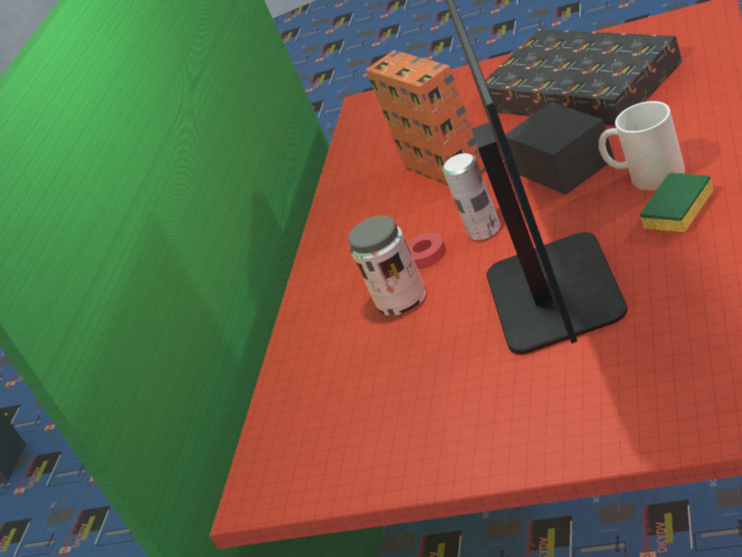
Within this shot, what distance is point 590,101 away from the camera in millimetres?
2033

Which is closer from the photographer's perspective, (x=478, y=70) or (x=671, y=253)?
(x=478, y=70)

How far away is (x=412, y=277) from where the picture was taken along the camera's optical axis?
1.811 m

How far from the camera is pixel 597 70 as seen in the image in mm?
2091

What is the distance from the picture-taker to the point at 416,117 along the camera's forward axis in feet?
6.614

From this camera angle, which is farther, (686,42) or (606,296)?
(686,42)

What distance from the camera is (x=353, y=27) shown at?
4.440 metres

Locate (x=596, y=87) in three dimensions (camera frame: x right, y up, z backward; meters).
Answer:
(0.376, 0.319, -2.048)

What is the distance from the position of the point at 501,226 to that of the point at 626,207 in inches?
7.81

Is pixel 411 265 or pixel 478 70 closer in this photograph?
pixel 478 70

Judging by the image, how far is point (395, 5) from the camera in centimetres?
446.3

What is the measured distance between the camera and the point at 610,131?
6.077 ft

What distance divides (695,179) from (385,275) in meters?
0.472

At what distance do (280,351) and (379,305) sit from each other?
171 mm

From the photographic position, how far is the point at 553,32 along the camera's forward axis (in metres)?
2.262

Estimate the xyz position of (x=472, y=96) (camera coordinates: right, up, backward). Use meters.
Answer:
(0.190, 0.340, -2.294)

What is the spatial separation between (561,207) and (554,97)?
10.51 inches
